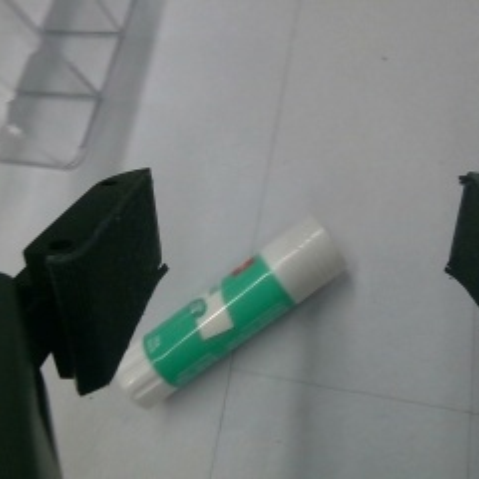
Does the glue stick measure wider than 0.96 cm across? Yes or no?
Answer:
yes
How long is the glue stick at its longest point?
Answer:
Probably 9 cm.
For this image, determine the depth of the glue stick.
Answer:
Close to 16 cm.
